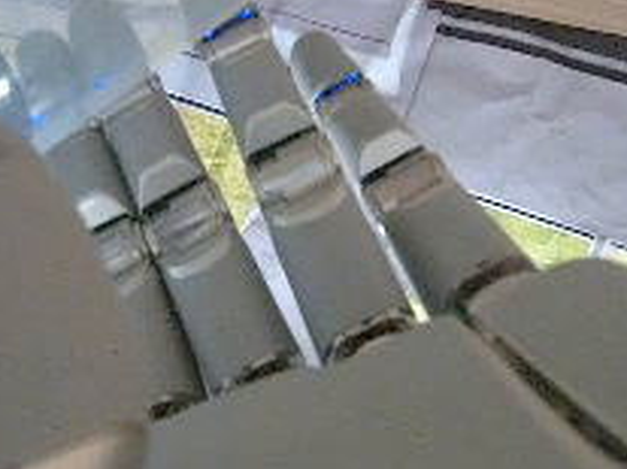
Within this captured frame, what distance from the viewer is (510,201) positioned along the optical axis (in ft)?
1.748

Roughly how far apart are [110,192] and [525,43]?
1.576ft

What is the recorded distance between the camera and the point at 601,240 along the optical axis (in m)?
0.516

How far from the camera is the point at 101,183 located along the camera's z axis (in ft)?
0.408

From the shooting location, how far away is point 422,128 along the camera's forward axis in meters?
0.554

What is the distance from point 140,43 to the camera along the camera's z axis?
11.6 centimetres

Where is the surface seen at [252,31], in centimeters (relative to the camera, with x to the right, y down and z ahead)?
(-1.3, -3.8, 13.6)

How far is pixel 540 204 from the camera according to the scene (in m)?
0.527

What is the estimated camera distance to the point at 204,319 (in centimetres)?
11.1

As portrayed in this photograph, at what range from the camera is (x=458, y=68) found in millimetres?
553

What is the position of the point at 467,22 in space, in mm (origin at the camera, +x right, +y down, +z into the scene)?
(120, -157, 554)

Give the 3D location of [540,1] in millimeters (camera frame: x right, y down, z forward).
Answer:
(157, -152, 493)

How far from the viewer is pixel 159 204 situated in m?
0.121

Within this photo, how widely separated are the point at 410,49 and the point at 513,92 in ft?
0.285

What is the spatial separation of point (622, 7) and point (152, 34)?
16.86 inches
